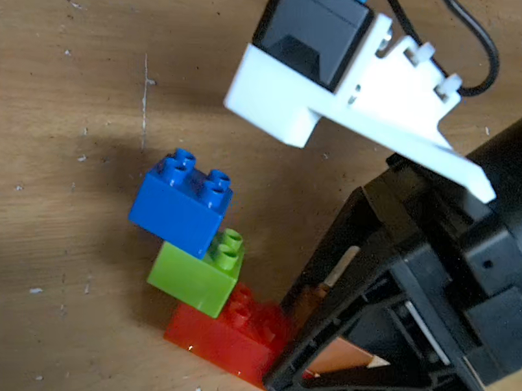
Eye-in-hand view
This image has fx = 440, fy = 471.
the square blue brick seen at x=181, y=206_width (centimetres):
3.1
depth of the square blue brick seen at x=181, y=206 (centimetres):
15.4
